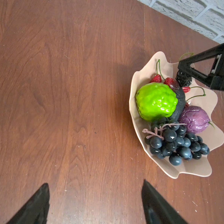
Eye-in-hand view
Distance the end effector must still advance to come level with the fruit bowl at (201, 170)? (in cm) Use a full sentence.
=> Counting only the direction the gripper points, the fruit bowl at (201, 170) is ahead of the jaw tips by 11.4 centimetres.
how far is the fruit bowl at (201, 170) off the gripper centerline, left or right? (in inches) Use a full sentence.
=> The side offset from the fingertips to the fruit bowl at (201, 170) works out to 8.3 inches to the right.
